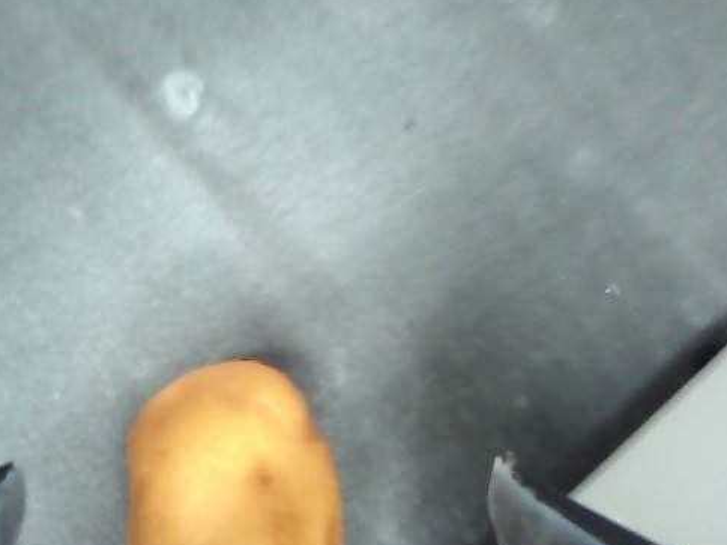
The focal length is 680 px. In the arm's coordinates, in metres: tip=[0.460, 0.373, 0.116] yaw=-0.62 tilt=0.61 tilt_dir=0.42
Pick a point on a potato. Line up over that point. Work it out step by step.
Potato: pixel (235, 539)
Where the gripper would land: (216, 472)
Error right in the picture ≈ 0.004 m
Error up in the picture ≈ -0.016 m
Picture right, in the arm's axes = (cos(yaw), sin(yaw)) = (cos(-0.62), sin(-0.62)) = (0.814, -0.581)
Picture up, in the arm's axes = (-sin(yaw), cos(yaw)) = (0.581, 0.814)
Move = error right × picture right + error up × picture up = 0.004 × (0.814, -0.581) + (-0.016) × (0.581, 0.814) = (-0.006, -0.015) m
Goal = tip + move = (0.460, 0.373) + (-0.006, -0.015) = (0.454, 0.358) m
Distance to move = √((-0.006)² + (-0.015)²) = 0.016 m
Lined up to begin with (within 0.02 m)? 0.016 < 0.02, so yes
